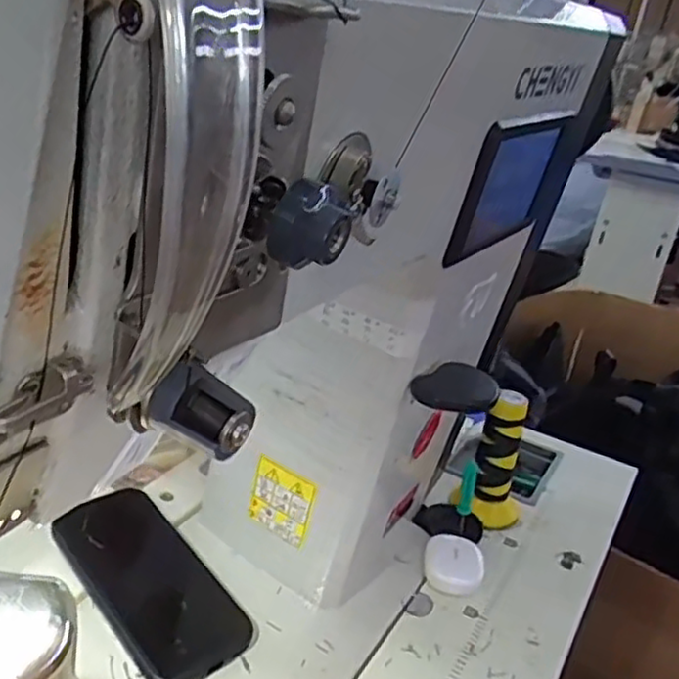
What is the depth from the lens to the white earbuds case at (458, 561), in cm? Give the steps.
Opposite edges: (423, 565), (485, 565)
Physical size across the view ~ 5.1 cm
Apparent size = 485 - 423 = 62 px
Focal length ~ 700 px
Depth = focal length * physical size / apparent size = 700 * 5.1 / 62 = 57.6 cm
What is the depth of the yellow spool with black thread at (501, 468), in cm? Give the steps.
Opposite edges: (506, 390), (493, 530)
Physical size across the view ~ 12.7 cm
Apparent size = sqrt((506 - 493)**2 + (530 - 390)**2) = 141 px
Depth = focal length * physical size / apparent size = 700 * 12.7 / 141 = 63.0 cm
